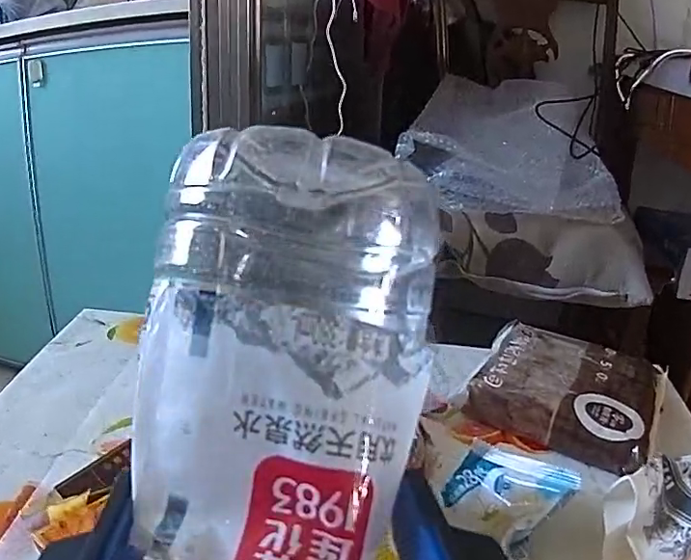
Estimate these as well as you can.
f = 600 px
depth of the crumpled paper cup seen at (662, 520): 28.2 centimeters
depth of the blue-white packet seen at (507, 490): 30.9 centimeters
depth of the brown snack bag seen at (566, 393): 38.4 centimeters
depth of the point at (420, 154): 83.4 centimeters
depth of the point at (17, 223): 102.1 centimeters
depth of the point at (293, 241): 10.2 centimeters
